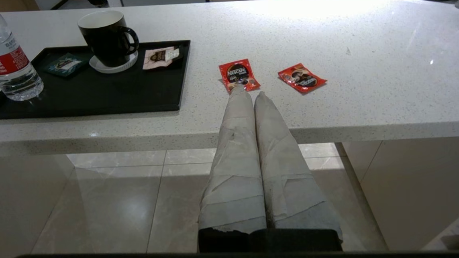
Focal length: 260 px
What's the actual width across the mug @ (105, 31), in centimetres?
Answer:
The mug @ (105, 31): about 8.7cm.
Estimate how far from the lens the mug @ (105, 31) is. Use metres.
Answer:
Somewhere near 0.505m.
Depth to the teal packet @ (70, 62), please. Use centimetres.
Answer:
The camera is 58.0cm from the teal packet @ (70, 62).
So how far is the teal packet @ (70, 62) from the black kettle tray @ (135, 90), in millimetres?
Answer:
~205mm
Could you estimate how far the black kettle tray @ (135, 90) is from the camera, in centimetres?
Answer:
It's roughly 50.8cm from the lens.
